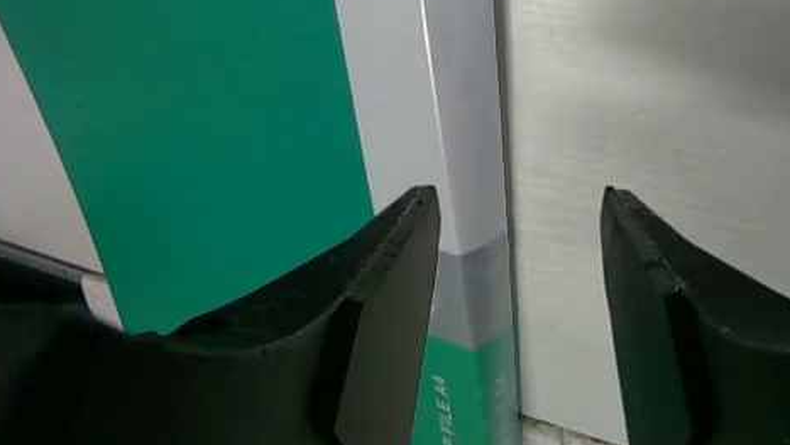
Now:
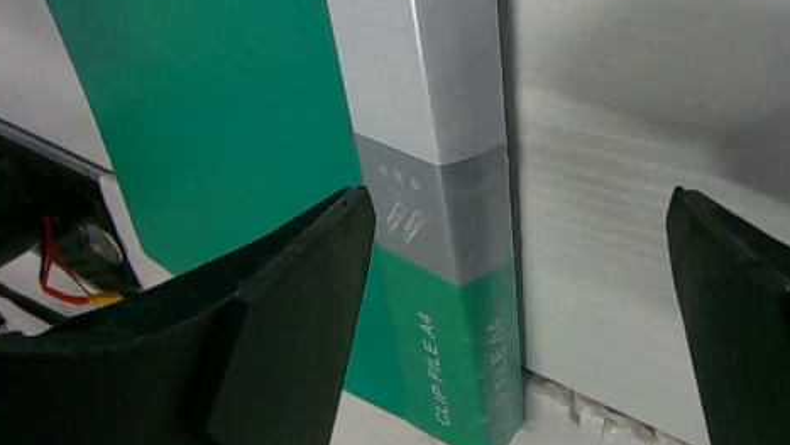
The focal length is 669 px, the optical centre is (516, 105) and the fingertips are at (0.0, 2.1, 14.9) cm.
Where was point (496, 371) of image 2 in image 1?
[500, 419]
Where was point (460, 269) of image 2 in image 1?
[474, 335]
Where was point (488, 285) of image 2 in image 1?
[494, 346]
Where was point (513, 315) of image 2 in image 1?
[512, 369]
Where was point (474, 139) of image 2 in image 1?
[483, 228]
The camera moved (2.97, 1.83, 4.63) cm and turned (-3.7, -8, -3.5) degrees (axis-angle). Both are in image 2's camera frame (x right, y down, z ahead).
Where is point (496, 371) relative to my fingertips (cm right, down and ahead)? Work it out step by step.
Same point in image 1: (500, 419)
Lens distortion: small
Corrected for the turn = (500, 419) rotated by (3.7, 8, 3.5) degrees = (575, 370)
Disparity in x = 575 − 496 = 79 px
Pixels from centre = 575 − 516 = 59 px
Depth = (focal length × move right − pixels from centre × move ahead) / disparity = (669 × 2.97 − 59 × 4.63) / 79 = (1986.93 − 273.17) / 79 = 1713.76 / 79 = 21.7 cm
Right of the camera = (x − centre x) × depth / focal length = (496 − 516) × 21.7 / 669 = -0.6 cm
Down from the camera = (y − centre y) × depth / focal length = (371 − 105) × 21.7 / 669 = 8.6 cm
From the fingertips = (right, down, depth) − fingertips = (-0.6, 8.6, 21.7) − (0.0, 2.1, 14.9) = (-0.6, 6.5, 6.8) cm
Between the fingers? no
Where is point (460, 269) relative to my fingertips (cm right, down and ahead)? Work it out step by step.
Same point in image 1: (474, 335)
Lens distortion: small
Corrected for the turn = (474, 335) rotated by (3.7, 8, 3.5) degrees = (555, 287)
Disparity in x = 555 − 460 = 95 px
Pixels from centre = 555 − 516 = 39 px
Depth = (focal length × move right − pixels from centre × move ahead) / disparity = (669 × 2.97 − 39 × 4.63) / 95 = (1986.93 − 180.57) / 95 = 1806.36 / 95 = 19.0 cm
Right of the camera = (x − centre x) × depth / focal length = (460 − 516) × 19.0 / 669 = -1.6 cm
Down from the camera = (y − centre y) × depth / focal length = (269 − 105) × 19.0 / 669 = 4.7 cm
From the fingertips = (right, down, depth) − fingertips = (-1.6, 4.7, 19.0) − (0.0, 2.1, 14.9) = (-1.6, 2.6, 4.1) cm
Between the fingers? no
